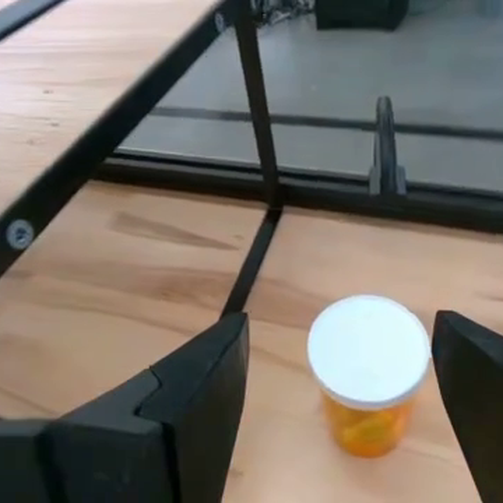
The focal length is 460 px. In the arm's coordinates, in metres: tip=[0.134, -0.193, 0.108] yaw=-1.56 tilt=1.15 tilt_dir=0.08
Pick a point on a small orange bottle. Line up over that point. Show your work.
Small orange bottle: pixel (368, 373)
Going straight down, the gripper lands at: (366, 499)
Offset right in the image ≈ 0.005 m
Offset up in the image ≈ 0.022 m
Image right, in the arm's axes = (cos(yaw), sin(yaw)) = (cos(-1.56), sin(-1.56)) = (0.011, -1.000)
Image up, in the arm's axes = (-sin(yaw), cos(yaw)) = (1.000, 0.011)
Move = offset right * image right + offset up * image up = 0.005 * (0.011, -1.000) + 0.022 * (1.000, 0.011) = (0.022, -0.005) m
New position = tip + move = (0.134, -0.193) + (0.022, -0.005) = (0.156, -0.198) m
Distance to move = sqrt(0.022^2 + (-0.005)^2) = 0.023 m
Lined up before the move (within 0.02 m)? 0.023 >= 0.02, so no
